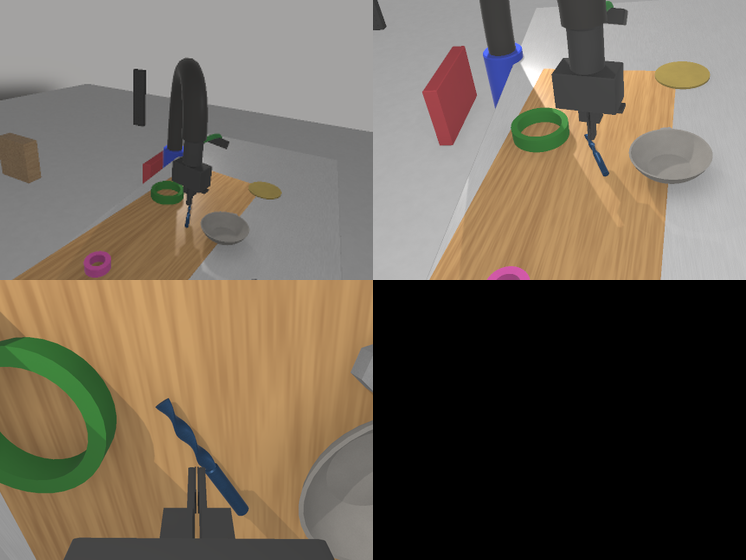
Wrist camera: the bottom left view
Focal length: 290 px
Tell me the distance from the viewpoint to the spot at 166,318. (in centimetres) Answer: 16.2 cm
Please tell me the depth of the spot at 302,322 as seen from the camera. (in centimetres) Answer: 16.0 cm
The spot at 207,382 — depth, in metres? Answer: 0.178 m
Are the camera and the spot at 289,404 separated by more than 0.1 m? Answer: Yes
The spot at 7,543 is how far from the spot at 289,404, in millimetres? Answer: 261 mm
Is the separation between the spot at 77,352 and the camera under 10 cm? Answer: No
